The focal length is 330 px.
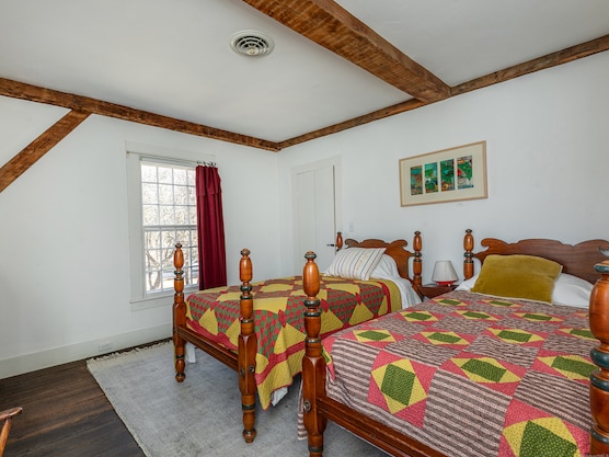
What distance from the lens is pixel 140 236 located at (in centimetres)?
368

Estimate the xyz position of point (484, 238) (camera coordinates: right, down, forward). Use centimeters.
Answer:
(167, 9, 320)

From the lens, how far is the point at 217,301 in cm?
253

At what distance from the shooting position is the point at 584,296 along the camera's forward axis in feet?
7.83

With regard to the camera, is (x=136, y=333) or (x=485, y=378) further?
(x=136, y=333)

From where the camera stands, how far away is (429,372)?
136 centimetres

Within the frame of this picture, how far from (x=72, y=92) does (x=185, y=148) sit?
4.29ft

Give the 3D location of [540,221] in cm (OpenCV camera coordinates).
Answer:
(197, -6, 292)

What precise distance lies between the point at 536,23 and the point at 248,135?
3354mm

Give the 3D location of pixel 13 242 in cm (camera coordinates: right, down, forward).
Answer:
(-263, 13, 287)

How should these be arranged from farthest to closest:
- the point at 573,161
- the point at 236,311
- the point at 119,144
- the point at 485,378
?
the point at 119,144 → the point at 573,161 → the point at 236,311 → the point at 485,378

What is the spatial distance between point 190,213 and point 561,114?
3880 mm

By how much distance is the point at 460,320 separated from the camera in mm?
1985

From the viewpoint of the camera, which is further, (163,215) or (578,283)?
(163,215)

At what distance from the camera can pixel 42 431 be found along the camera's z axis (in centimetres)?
204

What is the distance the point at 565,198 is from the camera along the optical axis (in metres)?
2.79

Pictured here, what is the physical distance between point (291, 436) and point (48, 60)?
323cm

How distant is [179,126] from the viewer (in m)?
3.96

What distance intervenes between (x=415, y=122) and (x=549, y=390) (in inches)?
121

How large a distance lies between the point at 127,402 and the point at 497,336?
8.09 feet

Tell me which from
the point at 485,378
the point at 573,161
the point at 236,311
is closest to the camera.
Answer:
the point at 485,378

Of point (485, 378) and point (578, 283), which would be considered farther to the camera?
point (578, 283)

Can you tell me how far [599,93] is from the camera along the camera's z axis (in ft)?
8.67
